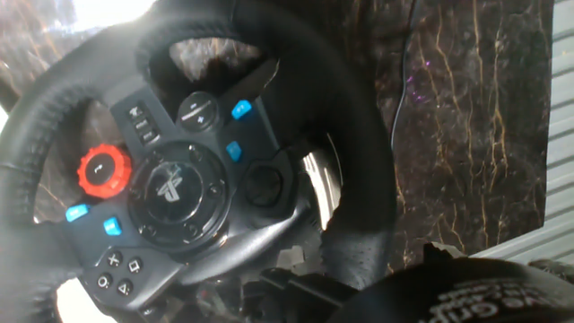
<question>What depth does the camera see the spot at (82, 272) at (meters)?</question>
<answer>Roughly 0.268 meters from the viewpoint.</answer>
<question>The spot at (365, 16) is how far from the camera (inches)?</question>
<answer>I'd estimate 16.3 inches.</answer>
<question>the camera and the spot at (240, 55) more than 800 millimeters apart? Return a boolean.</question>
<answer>false</answer>
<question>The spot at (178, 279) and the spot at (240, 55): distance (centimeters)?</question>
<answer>They're about 22.8 centimeters apart.</answer>
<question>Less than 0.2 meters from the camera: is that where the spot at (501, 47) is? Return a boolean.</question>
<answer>false</answer>
